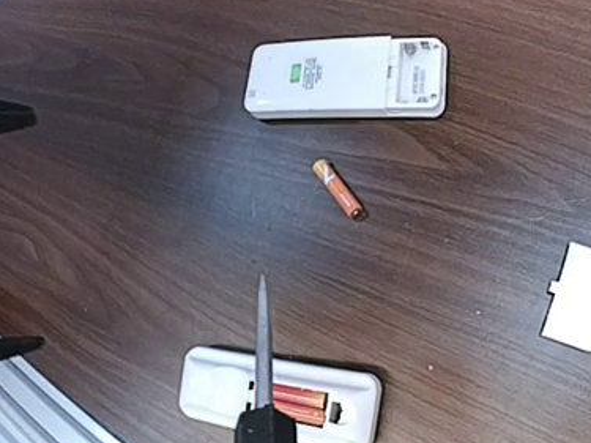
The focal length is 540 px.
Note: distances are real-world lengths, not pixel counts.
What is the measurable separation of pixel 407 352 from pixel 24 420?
0.337 meters

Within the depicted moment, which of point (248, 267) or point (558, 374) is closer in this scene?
point (558, 374)

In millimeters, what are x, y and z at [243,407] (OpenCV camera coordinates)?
(-31, 114, 314)

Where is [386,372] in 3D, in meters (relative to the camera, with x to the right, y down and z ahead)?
(0.055, 0.089, 0.306)

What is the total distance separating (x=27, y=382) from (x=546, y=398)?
1.343 ft

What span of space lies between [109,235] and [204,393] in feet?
0.526

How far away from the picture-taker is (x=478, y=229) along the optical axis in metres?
0.306

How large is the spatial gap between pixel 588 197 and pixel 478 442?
15.5 cm

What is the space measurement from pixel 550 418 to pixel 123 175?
14.07 inches

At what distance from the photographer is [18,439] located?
0.406 meters

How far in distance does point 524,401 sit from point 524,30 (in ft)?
0.764

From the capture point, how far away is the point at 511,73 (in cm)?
31.8

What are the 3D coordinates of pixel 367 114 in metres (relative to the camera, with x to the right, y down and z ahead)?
(0.047, -0.069, 0.340)

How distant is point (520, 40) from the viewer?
32.0 centimetres

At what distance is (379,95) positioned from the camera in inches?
13.06

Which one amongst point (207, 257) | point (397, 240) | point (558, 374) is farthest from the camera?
point (207, 257)

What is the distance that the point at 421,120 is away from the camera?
0.335m

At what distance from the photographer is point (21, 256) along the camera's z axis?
45.4cm

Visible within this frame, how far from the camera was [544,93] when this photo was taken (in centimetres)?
30.7

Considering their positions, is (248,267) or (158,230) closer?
(248,267)

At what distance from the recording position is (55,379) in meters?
0.403

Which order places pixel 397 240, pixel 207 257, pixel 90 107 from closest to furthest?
pixel 397 240, pixel 207 257, pixel 90 107
